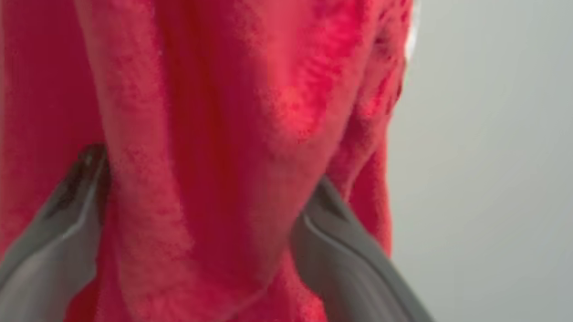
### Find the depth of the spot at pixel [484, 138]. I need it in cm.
56.6 cm

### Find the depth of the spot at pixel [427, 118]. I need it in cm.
56.6 cm

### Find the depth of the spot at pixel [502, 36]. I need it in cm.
52.6 cm

